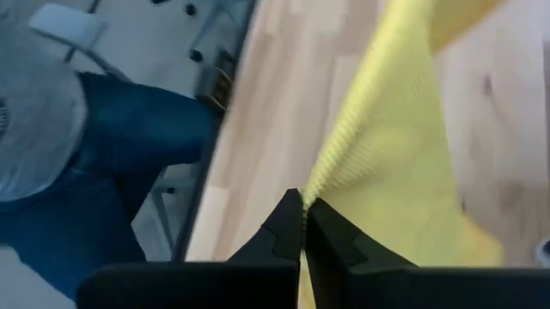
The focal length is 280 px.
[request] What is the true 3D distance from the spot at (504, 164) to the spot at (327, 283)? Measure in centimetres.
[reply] 29.3
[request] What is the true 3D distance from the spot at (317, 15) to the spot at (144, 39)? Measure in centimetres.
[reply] 164.4
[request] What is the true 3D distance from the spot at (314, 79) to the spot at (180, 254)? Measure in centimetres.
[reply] 27.7
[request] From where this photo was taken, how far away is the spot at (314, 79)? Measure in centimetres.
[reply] 36.0
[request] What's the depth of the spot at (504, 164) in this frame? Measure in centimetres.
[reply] 27.2
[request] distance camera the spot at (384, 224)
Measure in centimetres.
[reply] 14.5
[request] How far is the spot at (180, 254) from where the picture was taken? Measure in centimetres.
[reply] 34.0
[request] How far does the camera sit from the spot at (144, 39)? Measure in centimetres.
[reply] 168.9
